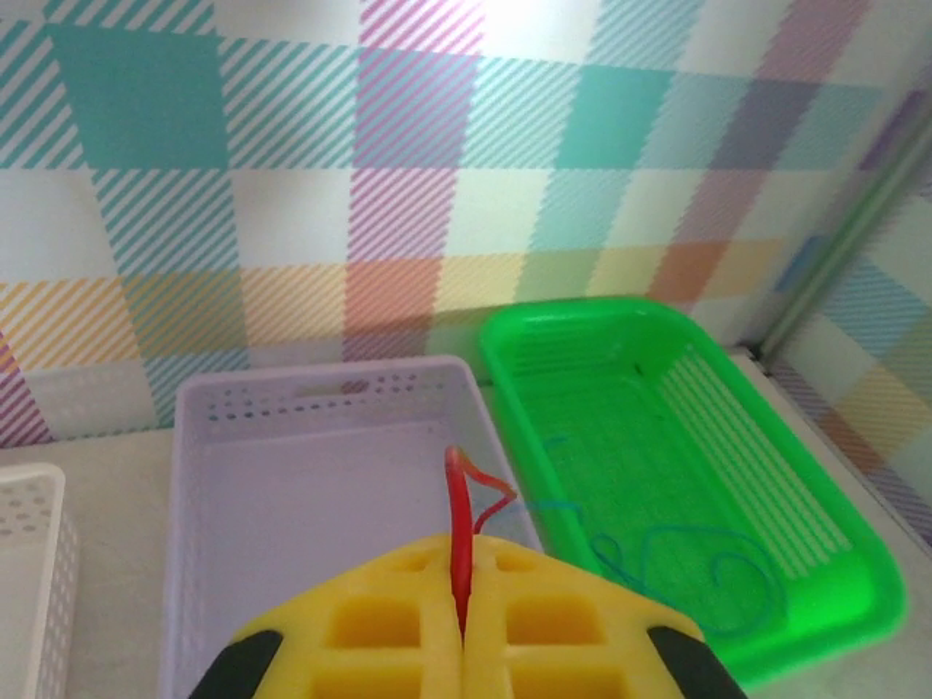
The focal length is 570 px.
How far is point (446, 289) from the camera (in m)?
0.553
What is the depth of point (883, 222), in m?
0.660
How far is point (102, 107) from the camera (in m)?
0.350
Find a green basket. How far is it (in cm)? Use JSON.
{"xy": [667, 481], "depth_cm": 58.5}
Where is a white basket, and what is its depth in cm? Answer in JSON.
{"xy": [37, 527], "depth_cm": 42.3}
